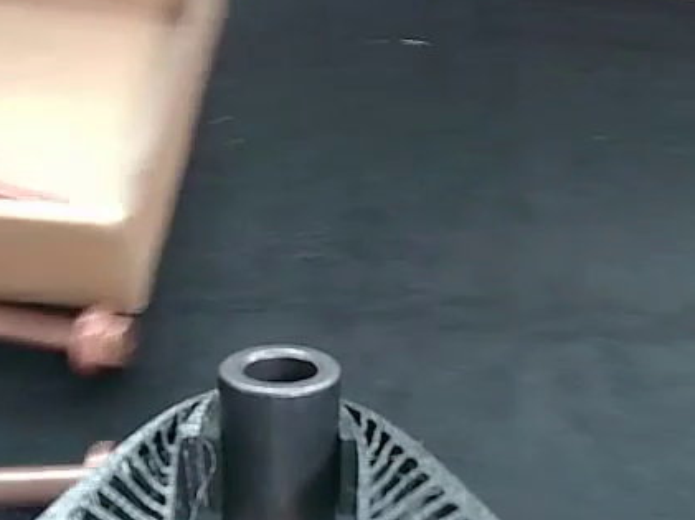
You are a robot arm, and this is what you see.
Query: Compute the depth of the dark sleeve located at <278, 466> in camera coordinates. Report lengths in cm. Round it. Say it as you would aloud.
Result: twelve centimetres
Query: Let me check the distance from the dark sleeve located at <278, 466> to the surface at <639, 377>. Report lengths in cm. Round it. Say it as you would aloud.
Result: sixteen centimetres
Query: Looking at this photo, what's the depth of the surface at <10, 385> (cm)? Round it. Say it as you would aloud.
Result: twenty-two centimetres
Query: the surface at <228, 101> further from lens than the surface at <164, 406>
Result: yes
Query: Judging from the image, how far is the surface at <58, 208> from the surface at <164, 406> (cm)? Round it. Say it as you would aloud.
Result: six centimetres
Query: If I'm looking through this camera, how far away is the surface at <58, 208> (cm)? Round it. Say it as you would aloud.
Result: twenty centimetres
Query: depth from camera for the surface at <613, 164>
Report lengths in cm. Round it. Say it as you would aloud.
Result: thirty centimetres
